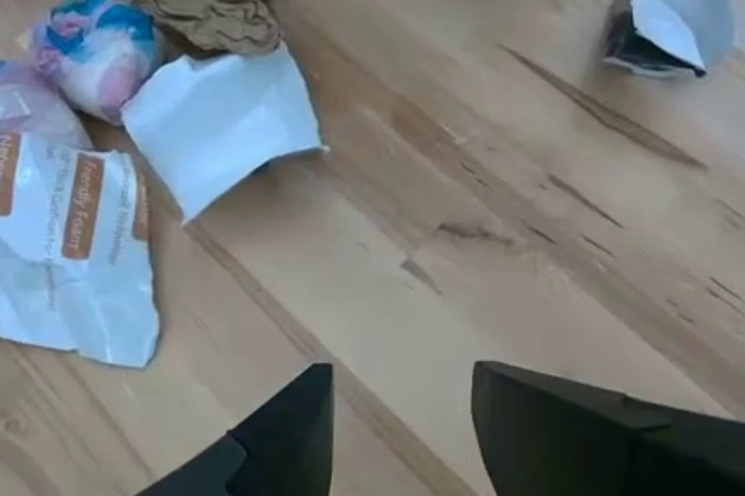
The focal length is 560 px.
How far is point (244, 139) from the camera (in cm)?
23.9
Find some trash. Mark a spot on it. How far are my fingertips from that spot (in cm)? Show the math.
Where the fingertips would meet: at (404, 382), depth ≈ 10.9 cm
Trash: at (218, 113), depth ≈ 23.3 cm
Ahead = object depth − fingertip depth = 23.3 − 10.9 = 12.4 cm
Right of the fingertips ≈ -6.6 cm
Down from the fingertips ≈ -9.2 cm
Total distance = √(ahead² + right² + down²) = √(12.4² + (-6.6)² + (-9.2)²) = 16.8 cm
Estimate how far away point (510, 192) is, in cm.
23.4
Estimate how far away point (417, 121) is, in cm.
24.4
